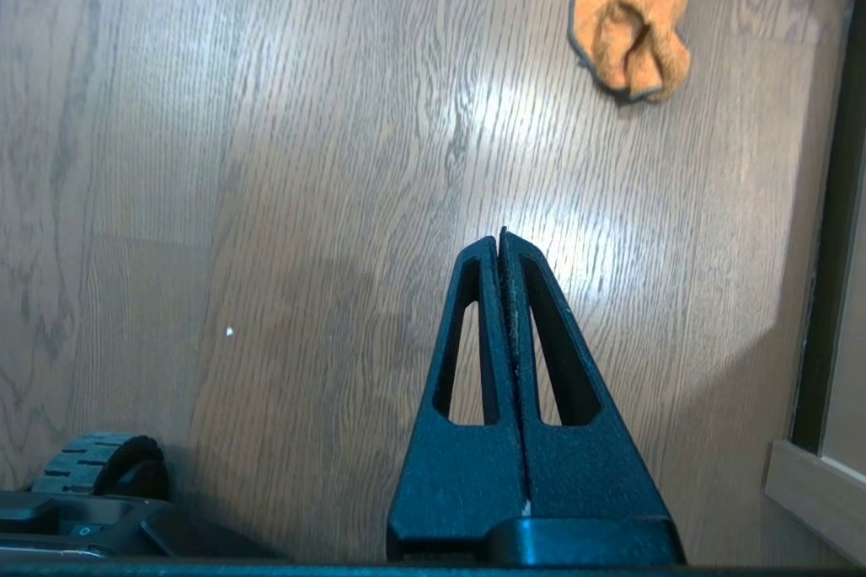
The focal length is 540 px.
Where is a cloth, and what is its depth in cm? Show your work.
Location: (630, 38)
Endpoints: (569, 36), (680, 36)
Size in pixels = 680 - 569 = 111 px
Physical size: about 11.1 cm
Distance from the camera = focal length * physical size / size in pixels = 540 * 11.1 / 111 = 54.0 cm
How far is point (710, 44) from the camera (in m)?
0.576
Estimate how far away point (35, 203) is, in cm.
57.4
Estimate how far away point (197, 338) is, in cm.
57.4
